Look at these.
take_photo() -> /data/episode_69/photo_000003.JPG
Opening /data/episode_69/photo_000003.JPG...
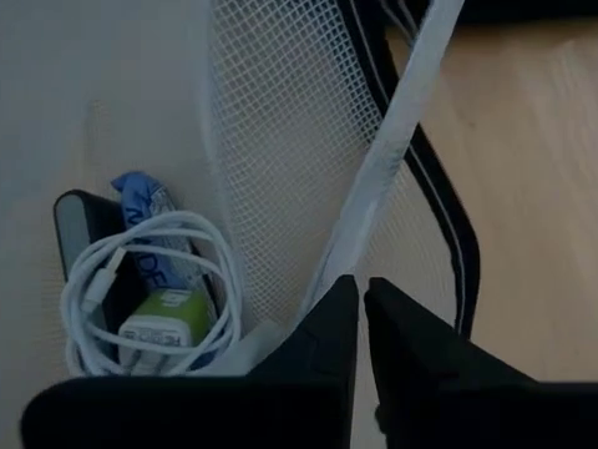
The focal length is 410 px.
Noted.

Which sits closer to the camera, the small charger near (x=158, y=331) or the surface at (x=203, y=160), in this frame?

I'd say the small charger near (x=158, y=331).

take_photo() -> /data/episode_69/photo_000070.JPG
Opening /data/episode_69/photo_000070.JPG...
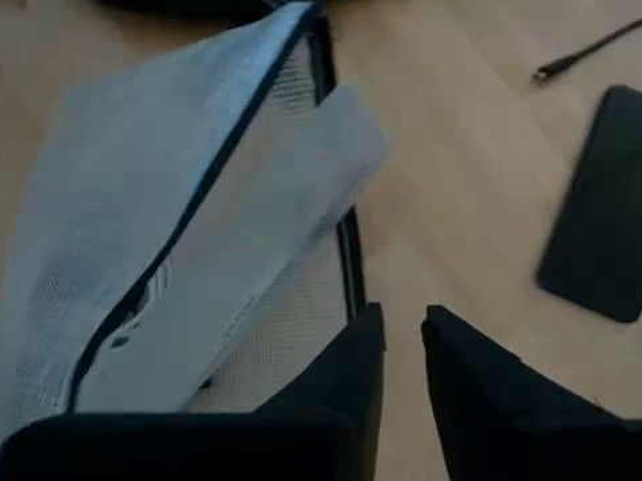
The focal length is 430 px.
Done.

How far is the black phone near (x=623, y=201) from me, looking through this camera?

The depth is 29.4 centimeters.

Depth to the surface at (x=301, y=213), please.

That's 30.8 centimeters.

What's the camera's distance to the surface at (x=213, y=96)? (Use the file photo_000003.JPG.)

Around 25.3 centimeters.

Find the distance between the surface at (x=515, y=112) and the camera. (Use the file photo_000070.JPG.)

It's about 31.3 centimeters away.

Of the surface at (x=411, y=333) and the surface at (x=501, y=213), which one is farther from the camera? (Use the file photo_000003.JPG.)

The surface at (x=501, y=213), I'd say.

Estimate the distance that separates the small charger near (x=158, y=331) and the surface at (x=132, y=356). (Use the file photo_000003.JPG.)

Straight line: 1.8 centimeters.

